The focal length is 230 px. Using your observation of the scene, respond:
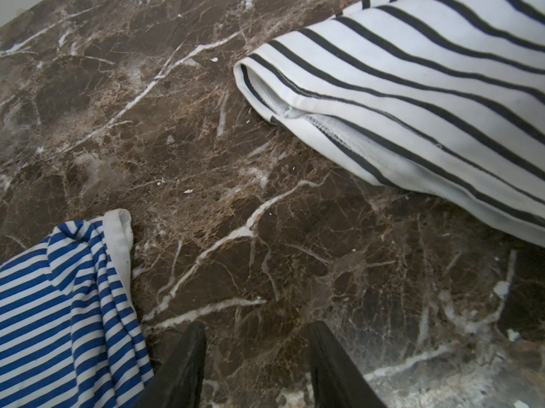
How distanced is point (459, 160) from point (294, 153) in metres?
0.102

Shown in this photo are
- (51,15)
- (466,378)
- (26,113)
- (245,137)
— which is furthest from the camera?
(51,15)

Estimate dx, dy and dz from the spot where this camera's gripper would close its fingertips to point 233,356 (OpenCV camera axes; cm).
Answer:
(-2.0, 4.3, 5.3)

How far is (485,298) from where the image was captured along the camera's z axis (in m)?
0.143

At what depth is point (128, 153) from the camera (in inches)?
7.68

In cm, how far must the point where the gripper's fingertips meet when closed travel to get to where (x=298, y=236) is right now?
7.7

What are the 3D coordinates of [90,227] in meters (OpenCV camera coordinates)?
(-0.134, 0.016, 0.159)

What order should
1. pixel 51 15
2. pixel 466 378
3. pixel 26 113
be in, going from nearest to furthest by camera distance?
1. pixel 466 378
2. pixel 26 113
3. pixel 51 15

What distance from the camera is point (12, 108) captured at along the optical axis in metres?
0.226

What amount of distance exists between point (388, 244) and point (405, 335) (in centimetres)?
5.0

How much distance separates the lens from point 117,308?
0.146 m

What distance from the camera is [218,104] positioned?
197 mm

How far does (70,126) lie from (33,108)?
2.28 inches

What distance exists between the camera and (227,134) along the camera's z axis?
18.9 centimetres

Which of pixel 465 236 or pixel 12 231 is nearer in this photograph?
pixel 465 236

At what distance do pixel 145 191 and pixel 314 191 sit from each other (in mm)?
137

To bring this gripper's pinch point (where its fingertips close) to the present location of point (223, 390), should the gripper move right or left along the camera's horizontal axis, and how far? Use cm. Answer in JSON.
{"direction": "left", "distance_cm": 2.5}

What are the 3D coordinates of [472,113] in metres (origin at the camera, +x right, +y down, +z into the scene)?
(0.124, -0.053, 0.151)

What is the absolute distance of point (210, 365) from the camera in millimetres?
148

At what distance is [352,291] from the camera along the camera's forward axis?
0.151 metres

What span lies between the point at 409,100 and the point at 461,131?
36mm

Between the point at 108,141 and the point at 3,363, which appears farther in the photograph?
the point at 108,141

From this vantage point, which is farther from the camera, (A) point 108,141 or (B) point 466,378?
(A) point 108,141

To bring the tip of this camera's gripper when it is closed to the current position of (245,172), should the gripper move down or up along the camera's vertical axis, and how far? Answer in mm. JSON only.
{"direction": "up", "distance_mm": 73}

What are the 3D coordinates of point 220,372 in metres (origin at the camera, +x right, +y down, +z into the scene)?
(-0.034, 0.102, 0.146)

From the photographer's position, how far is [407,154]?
0.148m

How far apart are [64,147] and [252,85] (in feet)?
0.616
